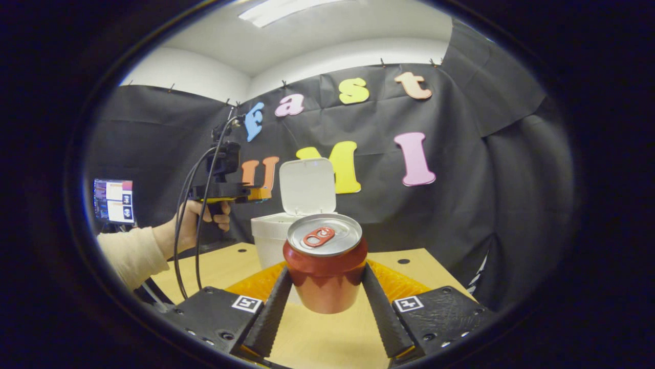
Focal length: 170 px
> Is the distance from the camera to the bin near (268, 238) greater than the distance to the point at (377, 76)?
Nope
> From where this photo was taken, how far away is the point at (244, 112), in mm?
The distance between the lens and the point at (244, 112) is 1152 millimetres.
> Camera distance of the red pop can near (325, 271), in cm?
Along the camera's viewing axis, the red pop can near (325, 271) is 9.3 centimetres out.
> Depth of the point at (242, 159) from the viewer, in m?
The point at (242, 159) is at a depth of 1.067 metres.
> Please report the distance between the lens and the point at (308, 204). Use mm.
Relative to the camera, the point at (308, 204) sits at a depth of 530 millimetres.
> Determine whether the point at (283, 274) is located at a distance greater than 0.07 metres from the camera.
Yep
